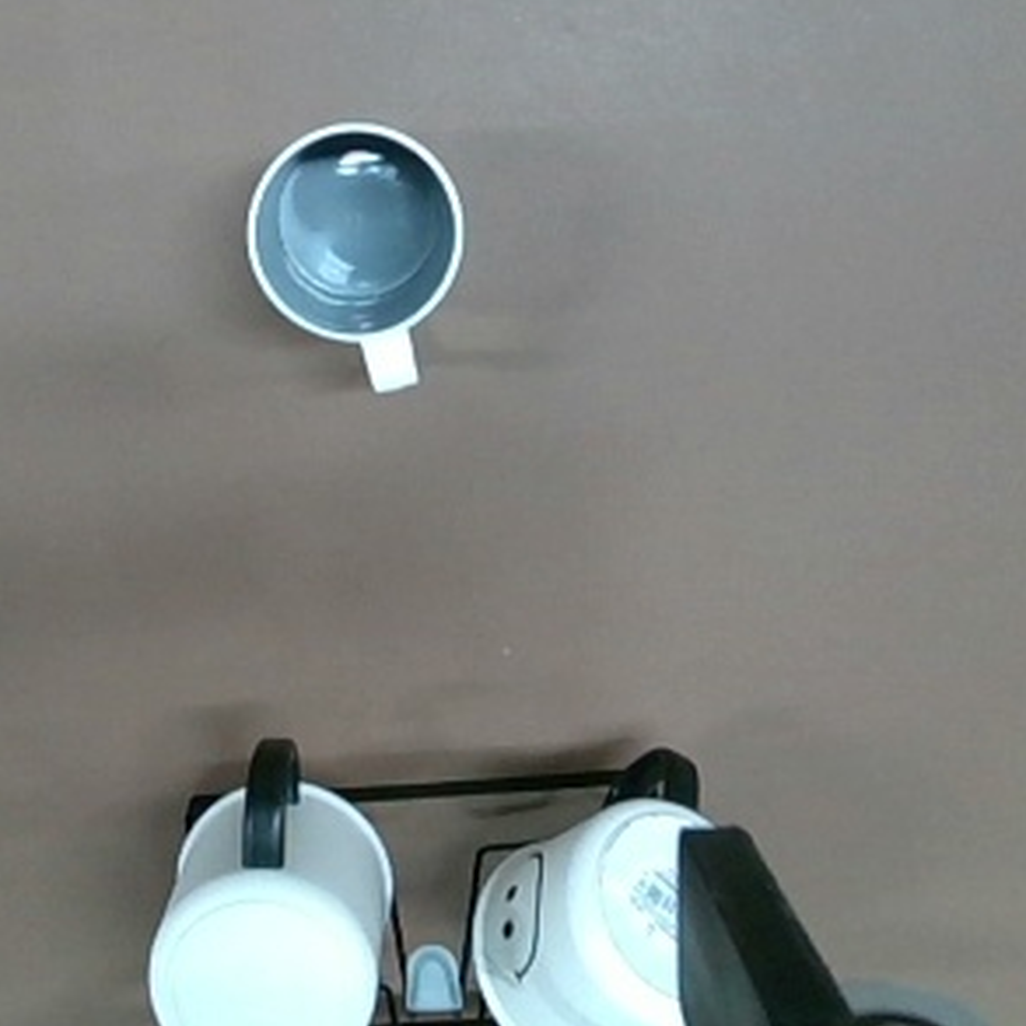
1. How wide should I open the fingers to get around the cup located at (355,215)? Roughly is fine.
roughly 9 centimeters
